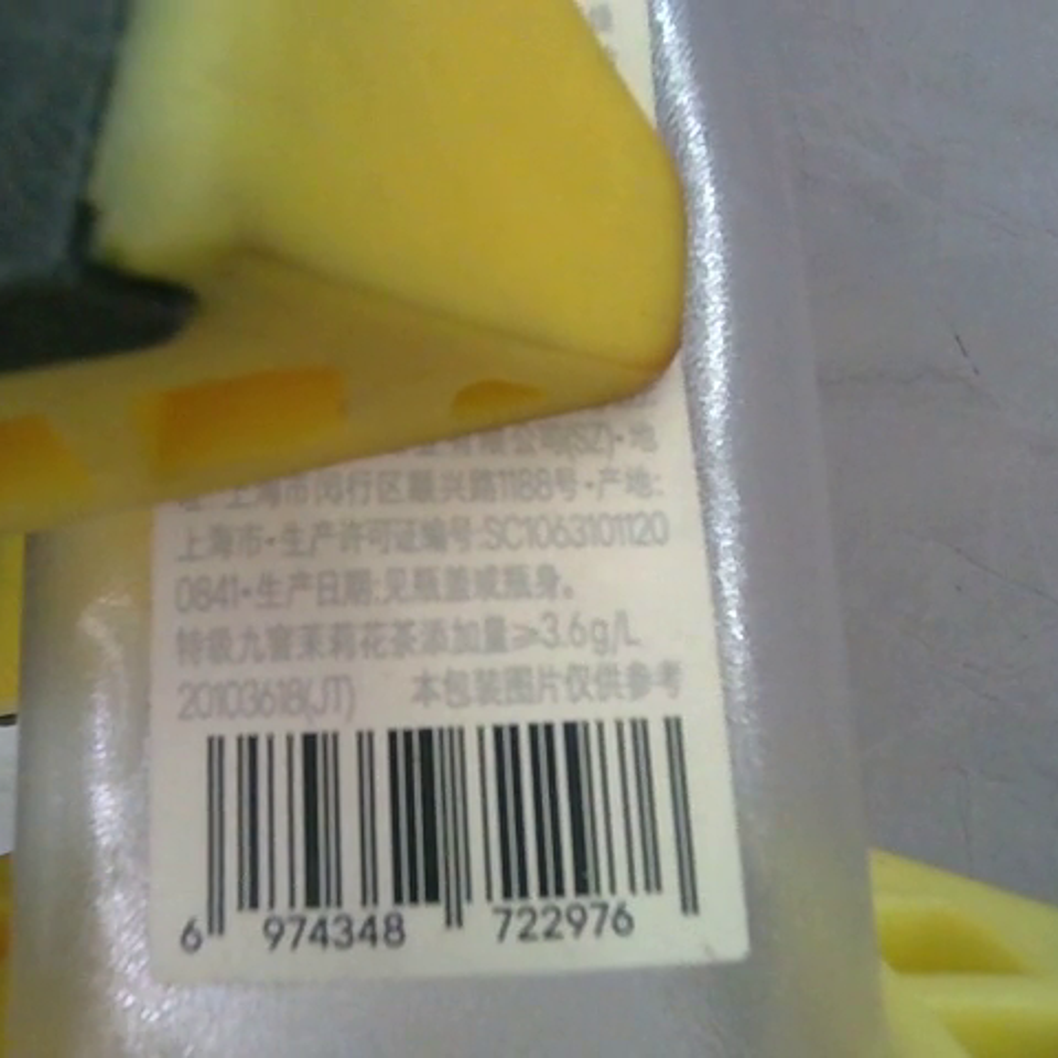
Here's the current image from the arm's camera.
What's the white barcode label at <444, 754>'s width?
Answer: 37mm.
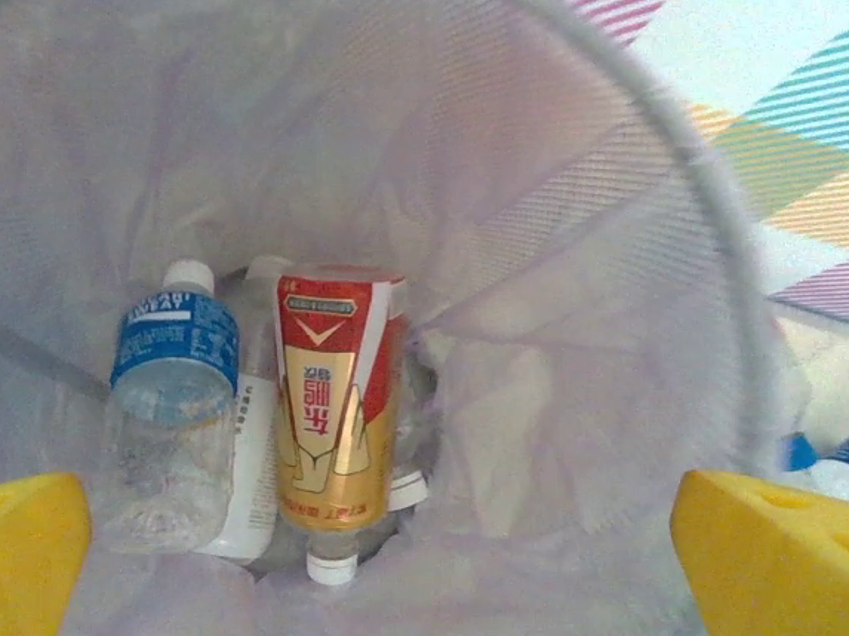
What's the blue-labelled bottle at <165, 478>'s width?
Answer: 60mm.
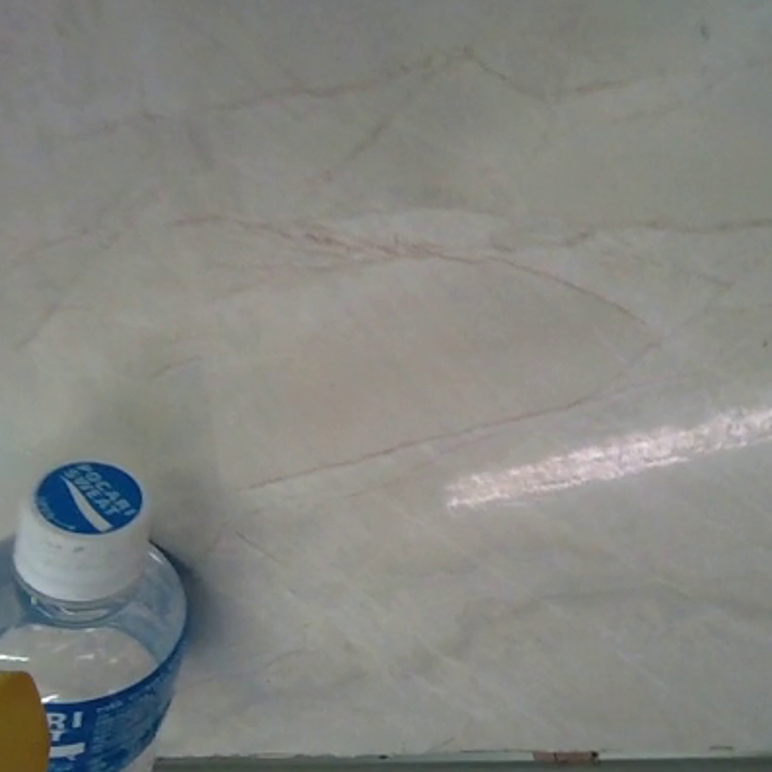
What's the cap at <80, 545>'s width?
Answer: 29mm.
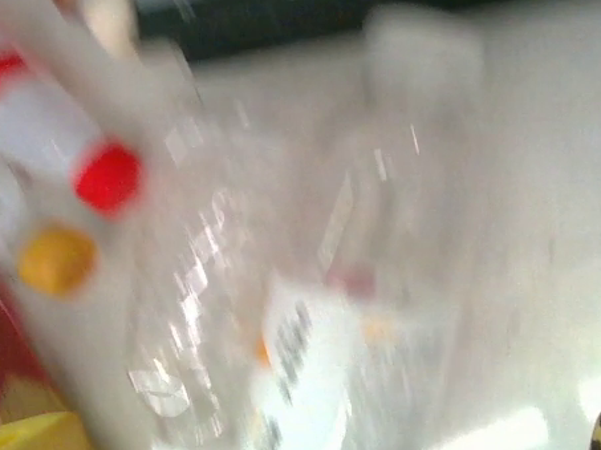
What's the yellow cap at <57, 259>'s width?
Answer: 26mm.
